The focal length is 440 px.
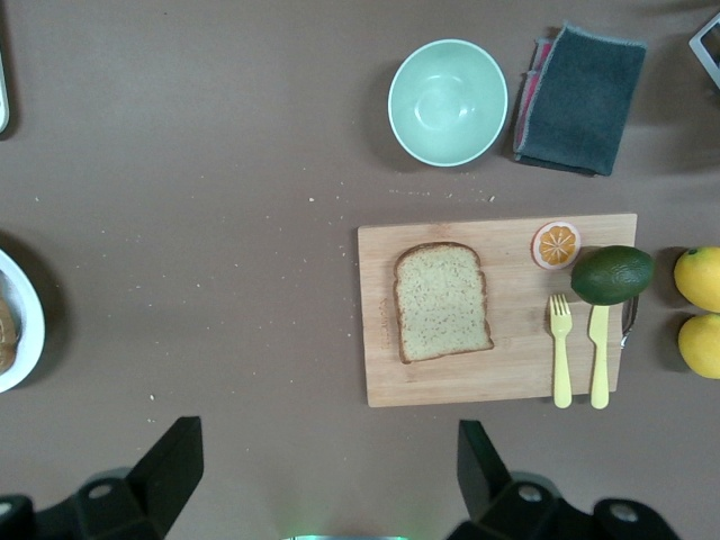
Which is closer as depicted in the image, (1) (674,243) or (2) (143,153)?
(2) (143,153)

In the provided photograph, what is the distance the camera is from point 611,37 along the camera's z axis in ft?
1.531

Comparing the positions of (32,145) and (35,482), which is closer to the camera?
(32,145)

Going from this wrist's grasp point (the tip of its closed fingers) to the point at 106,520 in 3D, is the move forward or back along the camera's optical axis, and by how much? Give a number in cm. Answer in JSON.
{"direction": "back", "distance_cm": 6.8}

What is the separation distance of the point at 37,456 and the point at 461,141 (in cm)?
69.7

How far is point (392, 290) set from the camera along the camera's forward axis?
0.527 meters

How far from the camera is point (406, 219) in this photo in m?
0.517

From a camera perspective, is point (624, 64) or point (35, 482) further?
point (35, 482)

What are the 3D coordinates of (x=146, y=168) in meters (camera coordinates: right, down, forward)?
(-0.247, -0.119, 0.495)

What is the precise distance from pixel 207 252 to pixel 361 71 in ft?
0.899

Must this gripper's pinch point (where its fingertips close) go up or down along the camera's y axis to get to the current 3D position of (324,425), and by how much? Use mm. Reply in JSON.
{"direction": "down", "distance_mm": 150}

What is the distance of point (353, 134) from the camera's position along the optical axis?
489 mm

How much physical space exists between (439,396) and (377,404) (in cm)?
8.1

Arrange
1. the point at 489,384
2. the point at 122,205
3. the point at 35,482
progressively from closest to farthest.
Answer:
1. the point at 122,205
2. the point at 489,384
3. the point at 35,482

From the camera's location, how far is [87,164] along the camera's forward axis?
49.3 cm

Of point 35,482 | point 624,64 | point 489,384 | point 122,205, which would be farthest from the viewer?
point 35,482

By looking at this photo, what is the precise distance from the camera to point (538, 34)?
18.29 inches

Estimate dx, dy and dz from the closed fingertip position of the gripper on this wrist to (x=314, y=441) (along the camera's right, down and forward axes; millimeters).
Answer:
(-56, 174, 435)

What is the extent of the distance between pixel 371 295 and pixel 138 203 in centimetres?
29.4

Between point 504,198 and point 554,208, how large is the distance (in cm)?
6.2

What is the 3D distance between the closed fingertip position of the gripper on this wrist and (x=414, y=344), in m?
0.372

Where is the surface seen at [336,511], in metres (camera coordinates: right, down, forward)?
(-0.038, 0.350, 0.632)

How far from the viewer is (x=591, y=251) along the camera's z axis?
51.0 centimetres

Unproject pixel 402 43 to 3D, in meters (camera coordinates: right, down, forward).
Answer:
(0.042, -0.245, 0.465)

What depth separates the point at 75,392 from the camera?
572mm

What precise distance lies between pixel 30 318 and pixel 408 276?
44.8 cm

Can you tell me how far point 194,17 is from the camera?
17.91 inches
